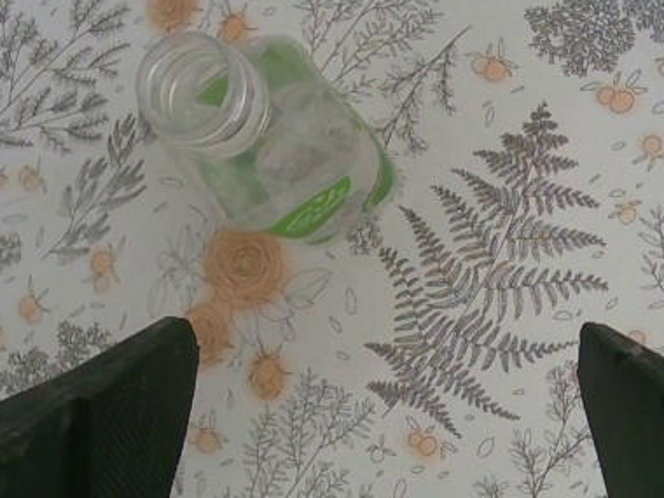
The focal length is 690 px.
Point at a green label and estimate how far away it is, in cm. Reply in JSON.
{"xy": [304, 221], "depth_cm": 25.0}
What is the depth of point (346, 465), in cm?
32.6
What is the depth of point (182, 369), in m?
0.14
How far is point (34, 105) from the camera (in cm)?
36.6
